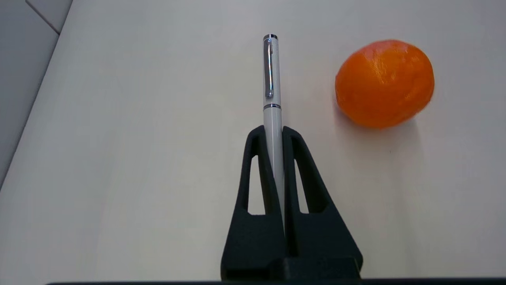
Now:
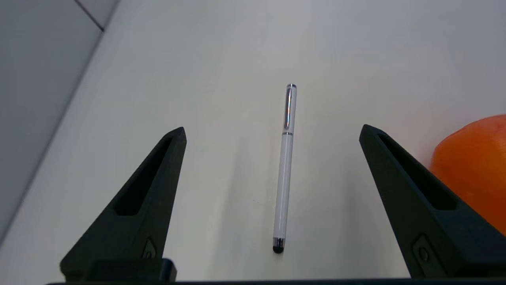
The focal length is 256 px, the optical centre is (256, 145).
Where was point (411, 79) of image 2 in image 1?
[322, 38]
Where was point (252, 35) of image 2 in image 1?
[195, 22]
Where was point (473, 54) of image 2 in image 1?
[363, 16]
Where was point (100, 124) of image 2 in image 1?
[71, 110]
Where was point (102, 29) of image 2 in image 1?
[59, 33]
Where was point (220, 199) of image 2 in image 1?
[187, 149]
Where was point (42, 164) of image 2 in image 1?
[20, 152]
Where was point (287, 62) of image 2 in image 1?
[226, 39]
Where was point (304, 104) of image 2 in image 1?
[244, 68]
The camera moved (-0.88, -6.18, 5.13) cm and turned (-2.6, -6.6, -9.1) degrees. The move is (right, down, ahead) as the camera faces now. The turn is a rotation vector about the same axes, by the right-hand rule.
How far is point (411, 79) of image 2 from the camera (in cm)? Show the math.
In image 1: (322, 38)
Lens distortion: small
With the camera's turn undone = (322, 38) rotated by (2.6, 6.6, 9.1) degrees = (375, 34)
Disparity in y = 34 − 79 = -45 px
Pixels from centre = 34 − 145 = -111 px
Depth = (focal length × move down − pixels from centre × move ahead) ÷ disparity = (256 × (-6.18) − (-111) × 5.13) ÷ (-45) = (-1582.08 − (-569.43)) ÷ (-45) = -1012.65 ÷ (-45) = 22.5 cm
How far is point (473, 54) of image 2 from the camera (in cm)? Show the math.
In image 1: (363, 16)
Lens distortion: small
With the camera's turn undone = (363, 16) rotated by (2.6, 6.6, 9.1) degrees = (425, 15)
Disparity in x = 425 − 473 = -48 px
Pixels from centre = 425 − 256 = 169 px
Depth = (focal length × move right − pixels from centre × move ahead) ÷ disparity = (256 × (-0.88) − 169 × 5.13) ÷ (-48) = (-225.28 − 866.97) ÷ (-48) = -1092.25 ÷ (-48) = 22.8 cm
